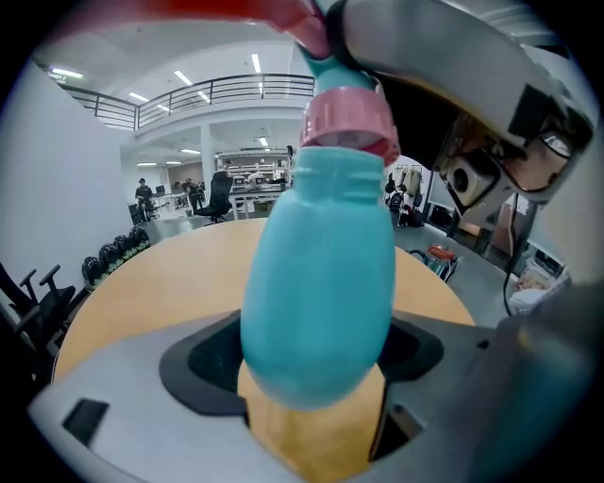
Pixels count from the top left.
Distance of the spot at pixel (297, 130) from the lens? I need it in m. Roughly is fine. Maybe 3.5 m.
